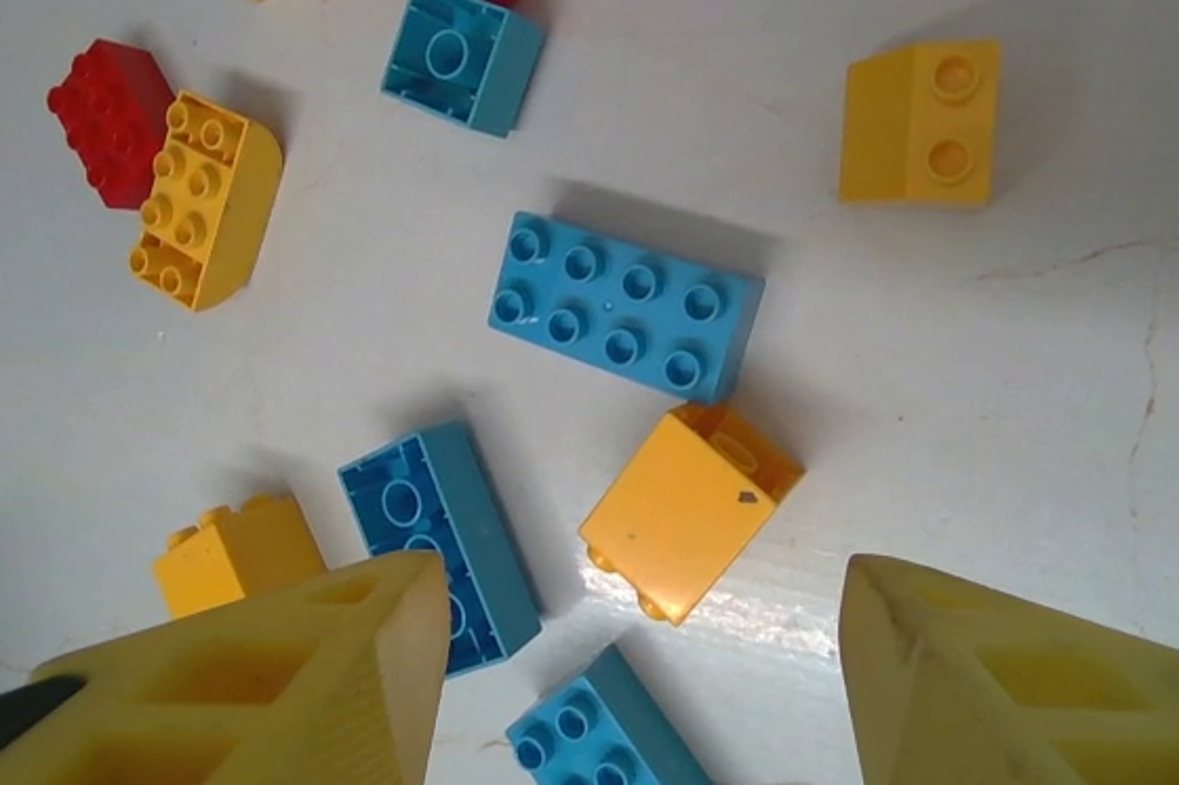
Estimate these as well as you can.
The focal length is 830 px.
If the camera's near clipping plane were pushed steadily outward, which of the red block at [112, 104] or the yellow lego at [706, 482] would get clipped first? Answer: the yellow lego
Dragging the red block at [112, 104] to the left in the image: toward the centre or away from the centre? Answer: away from the centre
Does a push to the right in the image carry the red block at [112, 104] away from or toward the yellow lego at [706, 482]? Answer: toward
